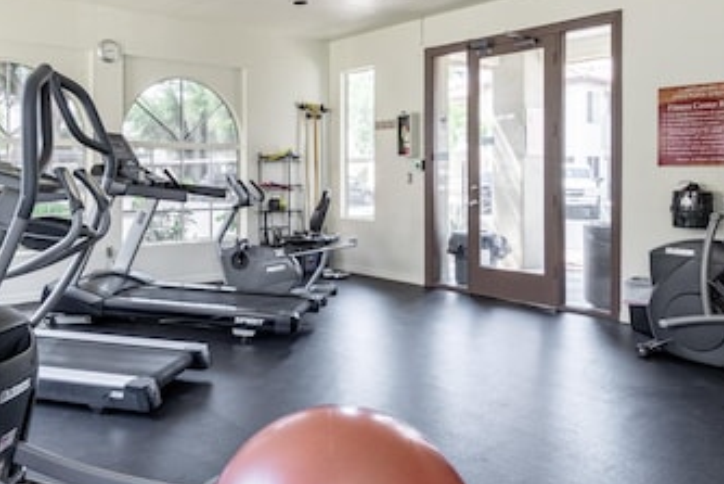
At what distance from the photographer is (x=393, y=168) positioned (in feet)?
26.1

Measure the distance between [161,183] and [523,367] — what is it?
266cm

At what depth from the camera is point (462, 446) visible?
336 cm

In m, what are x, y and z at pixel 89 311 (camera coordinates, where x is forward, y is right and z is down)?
(5.41, -2.28, 0.58)

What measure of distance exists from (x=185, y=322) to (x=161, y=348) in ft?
4.59

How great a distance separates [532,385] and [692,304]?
1.38m

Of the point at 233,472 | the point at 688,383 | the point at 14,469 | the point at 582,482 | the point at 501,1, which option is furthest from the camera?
the point at 501,1

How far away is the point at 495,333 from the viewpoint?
221 inches

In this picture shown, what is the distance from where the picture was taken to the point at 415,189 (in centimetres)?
775

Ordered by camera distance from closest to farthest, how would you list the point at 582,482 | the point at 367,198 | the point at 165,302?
the point at 582,482 < the point at 165,302 < the point at 367,198

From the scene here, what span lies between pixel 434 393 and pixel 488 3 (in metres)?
4.35

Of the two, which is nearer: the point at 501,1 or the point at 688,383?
the point at 688,383

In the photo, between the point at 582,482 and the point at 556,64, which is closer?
the point at 582,482

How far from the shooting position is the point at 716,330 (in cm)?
471

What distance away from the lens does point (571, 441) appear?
349 cm

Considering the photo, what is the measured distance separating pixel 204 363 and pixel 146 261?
3.15 metres

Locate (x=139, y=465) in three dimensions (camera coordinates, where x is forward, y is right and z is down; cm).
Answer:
(296, -99, 98)

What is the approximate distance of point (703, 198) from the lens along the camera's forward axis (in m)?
5.38

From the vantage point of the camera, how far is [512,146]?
6776mm

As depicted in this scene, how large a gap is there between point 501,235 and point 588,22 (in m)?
2.17

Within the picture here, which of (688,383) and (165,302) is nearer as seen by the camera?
(688,383)

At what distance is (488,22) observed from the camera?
6.80 m

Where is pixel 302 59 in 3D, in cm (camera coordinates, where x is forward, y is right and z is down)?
(828, -77, -232)
